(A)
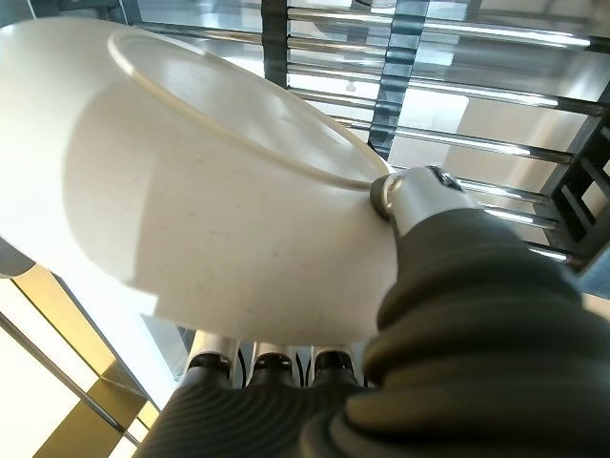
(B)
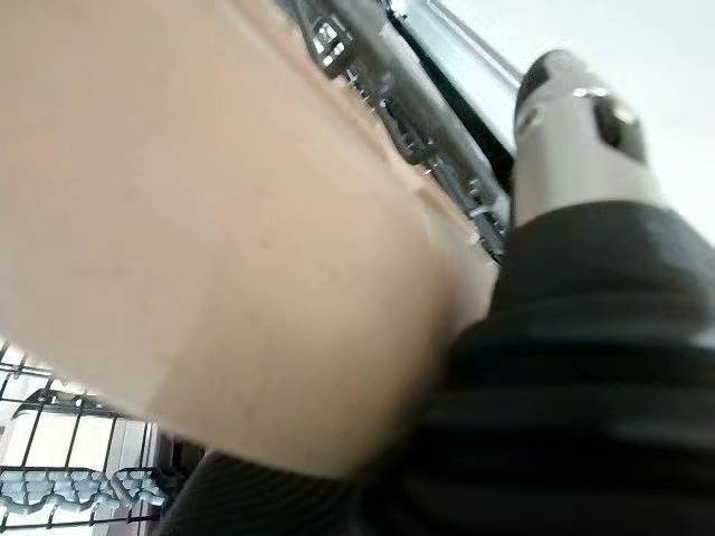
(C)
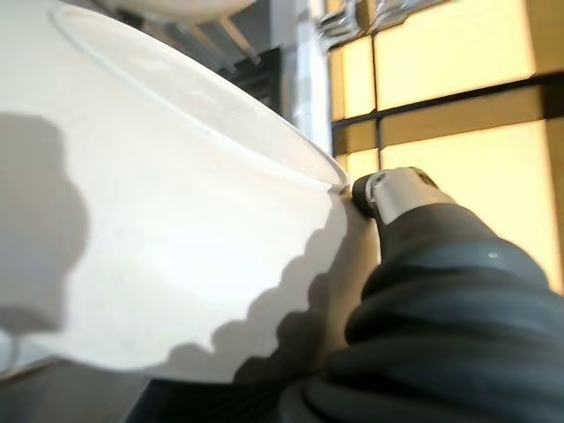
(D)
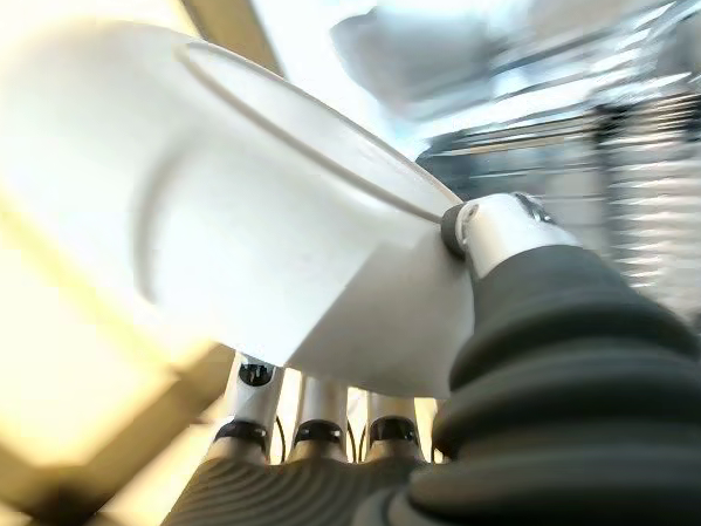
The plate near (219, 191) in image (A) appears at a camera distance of 7.8cm.
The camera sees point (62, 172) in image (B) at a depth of 4.5cm.
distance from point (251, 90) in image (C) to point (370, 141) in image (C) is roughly 18.3cm
